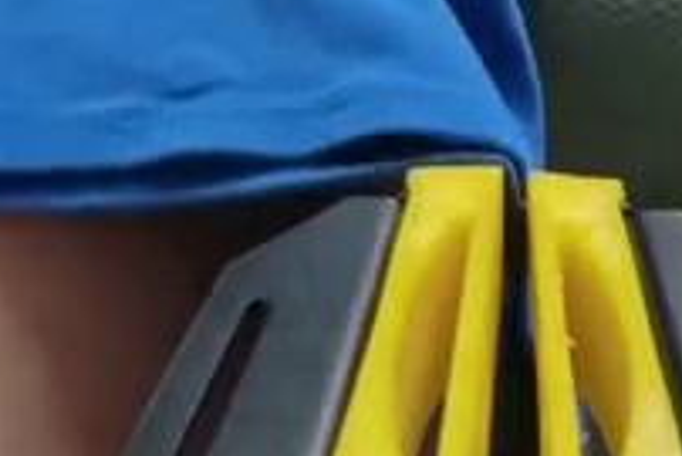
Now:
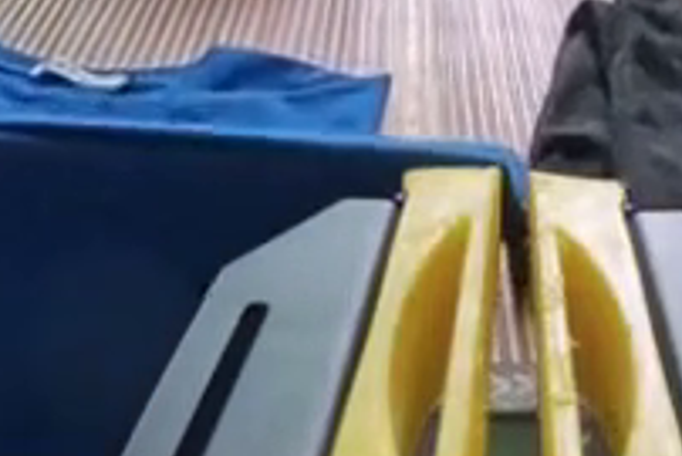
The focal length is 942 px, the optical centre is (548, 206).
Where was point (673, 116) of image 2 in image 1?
out of view
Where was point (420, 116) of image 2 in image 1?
out of view
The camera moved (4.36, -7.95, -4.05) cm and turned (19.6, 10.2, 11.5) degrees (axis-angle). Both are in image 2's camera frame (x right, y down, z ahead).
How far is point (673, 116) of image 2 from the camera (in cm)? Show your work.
Same point in image 1: out of view, so can't triangulate
Estimated depth ≈ 61.7 cm
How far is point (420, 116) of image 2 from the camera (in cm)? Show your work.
Same point in image 1: out of view, so can't triangulate
Estimated depth ≈ 63.7 cm
